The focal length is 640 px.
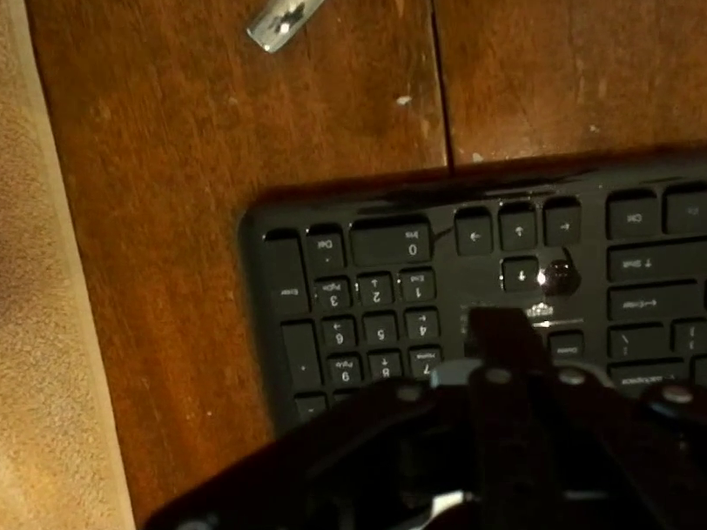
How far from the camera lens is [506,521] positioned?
7.8 cm

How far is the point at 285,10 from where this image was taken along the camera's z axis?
0.255 metres

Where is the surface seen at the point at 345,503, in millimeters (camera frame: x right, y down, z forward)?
(-1, 39, 104)

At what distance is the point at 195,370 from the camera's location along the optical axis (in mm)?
329

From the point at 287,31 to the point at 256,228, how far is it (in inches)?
3.25

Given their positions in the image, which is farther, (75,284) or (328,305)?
(75,284)

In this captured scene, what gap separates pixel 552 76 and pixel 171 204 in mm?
175

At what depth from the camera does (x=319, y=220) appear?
0.920 feet

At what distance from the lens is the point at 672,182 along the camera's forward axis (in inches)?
10.46

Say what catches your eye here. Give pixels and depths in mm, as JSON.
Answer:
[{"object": "arrow keys", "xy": [518, 227], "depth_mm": 271}]

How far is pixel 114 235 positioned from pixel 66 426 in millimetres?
113

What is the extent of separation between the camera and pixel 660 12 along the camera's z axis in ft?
0.824

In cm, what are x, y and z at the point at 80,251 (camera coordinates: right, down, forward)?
(-12.8, -0.6, 30.6)

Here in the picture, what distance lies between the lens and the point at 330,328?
292 mm

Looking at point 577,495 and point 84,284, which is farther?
point 84,284

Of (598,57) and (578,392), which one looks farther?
(598,57)

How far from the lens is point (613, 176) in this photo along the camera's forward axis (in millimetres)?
267

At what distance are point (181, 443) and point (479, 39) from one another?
0.253 m
